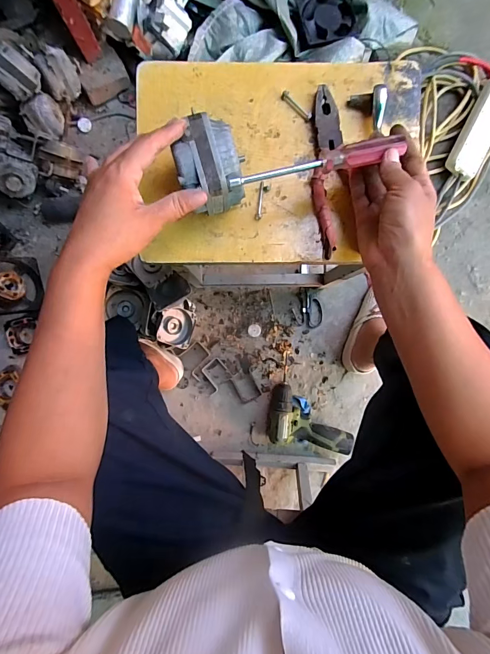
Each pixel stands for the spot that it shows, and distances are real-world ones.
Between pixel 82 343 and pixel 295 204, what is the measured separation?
0.924 ft

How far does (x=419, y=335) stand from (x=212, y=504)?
33.5cm

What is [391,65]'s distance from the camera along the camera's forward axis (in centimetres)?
41.9

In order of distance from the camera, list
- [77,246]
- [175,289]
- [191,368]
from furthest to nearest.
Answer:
[191,368], [175,289], [77,246]

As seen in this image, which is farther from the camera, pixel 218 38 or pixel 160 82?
pixel 218 38

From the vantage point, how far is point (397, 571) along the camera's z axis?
40.3cm

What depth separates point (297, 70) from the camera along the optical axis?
42.1cm

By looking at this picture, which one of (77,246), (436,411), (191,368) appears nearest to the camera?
(77,246)

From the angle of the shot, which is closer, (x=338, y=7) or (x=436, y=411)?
(x=436, y=411)

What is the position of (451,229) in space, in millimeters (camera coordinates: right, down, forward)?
(513, -241, 886)

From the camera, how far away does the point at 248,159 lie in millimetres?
421

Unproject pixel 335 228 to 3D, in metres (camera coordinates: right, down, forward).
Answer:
(0.108, -0.117, 0.425)

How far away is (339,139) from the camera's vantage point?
41.1 centimetres

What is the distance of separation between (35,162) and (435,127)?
901 mm

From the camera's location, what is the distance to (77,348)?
30.6cm

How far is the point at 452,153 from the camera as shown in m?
0.835

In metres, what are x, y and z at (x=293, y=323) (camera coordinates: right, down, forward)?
(0.116, -0.009, 0.856)

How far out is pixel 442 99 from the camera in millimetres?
880

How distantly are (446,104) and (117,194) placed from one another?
94.9 centimetres

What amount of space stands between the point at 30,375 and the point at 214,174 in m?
0.242

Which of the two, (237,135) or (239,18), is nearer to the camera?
(237,135)

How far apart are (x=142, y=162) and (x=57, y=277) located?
0.123 meters

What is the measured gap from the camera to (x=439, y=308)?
1.018 feet
